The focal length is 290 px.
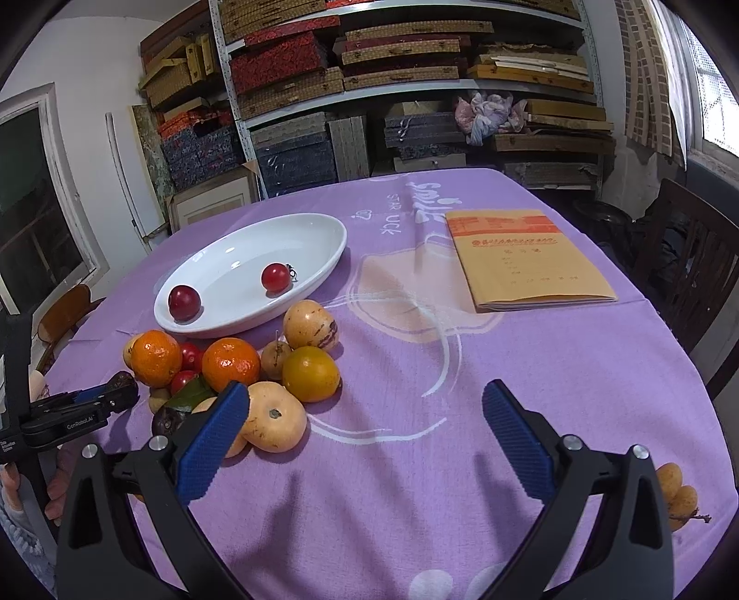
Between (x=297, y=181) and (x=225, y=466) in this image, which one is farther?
(x=297, y=181)

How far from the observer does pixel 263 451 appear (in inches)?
6.33

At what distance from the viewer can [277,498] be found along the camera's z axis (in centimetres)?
13.3

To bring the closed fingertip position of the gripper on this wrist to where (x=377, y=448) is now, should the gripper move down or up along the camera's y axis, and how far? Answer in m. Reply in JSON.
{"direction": "down", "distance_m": 0.049}

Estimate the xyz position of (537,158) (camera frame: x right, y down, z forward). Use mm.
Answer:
(838, -711, 1055)

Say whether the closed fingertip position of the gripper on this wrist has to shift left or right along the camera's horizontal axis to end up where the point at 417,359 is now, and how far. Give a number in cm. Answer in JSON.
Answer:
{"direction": "right", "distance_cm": 3.7}

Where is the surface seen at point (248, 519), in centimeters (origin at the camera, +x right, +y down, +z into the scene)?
(-7.0, 12.9, 12.2)

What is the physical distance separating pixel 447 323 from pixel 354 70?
1.337 metres

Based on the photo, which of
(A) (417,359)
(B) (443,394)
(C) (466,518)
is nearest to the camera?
(C) (466,518)

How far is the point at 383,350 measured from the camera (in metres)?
0.214

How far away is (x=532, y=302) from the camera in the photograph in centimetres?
21.4

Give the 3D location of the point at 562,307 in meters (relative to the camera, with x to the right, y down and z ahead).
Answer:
(0.175, 0.003, 0.207)

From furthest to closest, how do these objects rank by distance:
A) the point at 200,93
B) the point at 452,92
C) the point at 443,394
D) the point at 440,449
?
the point at 200,93 > the point at 452,92 > the point at 443,394 > the point at 440,449

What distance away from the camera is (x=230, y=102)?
104.5cm

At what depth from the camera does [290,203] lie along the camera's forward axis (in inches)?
24.14

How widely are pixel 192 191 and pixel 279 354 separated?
1.567 metres

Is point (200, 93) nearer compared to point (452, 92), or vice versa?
point (452, 92)

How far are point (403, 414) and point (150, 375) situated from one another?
0.627ft

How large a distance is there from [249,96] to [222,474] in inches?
59.13

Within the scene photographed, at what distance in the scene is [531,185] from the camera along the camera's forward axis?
1.106 metres

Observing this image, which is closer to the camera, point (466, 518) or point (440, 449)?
point (466, 518)

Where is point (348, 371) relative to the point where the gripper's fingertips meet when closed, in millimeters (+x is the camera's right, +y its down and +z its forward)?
(-14, 13, 75)

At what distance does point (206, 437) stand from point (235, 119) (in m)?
1.559

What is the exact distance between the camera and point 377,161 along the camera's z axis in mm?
1353

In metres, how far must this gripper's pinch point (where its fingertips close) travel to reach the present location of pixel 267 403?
0.066

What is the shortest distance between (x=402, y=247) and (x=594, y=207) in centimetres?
137.5

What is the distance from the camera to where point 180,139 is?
47.55 inches
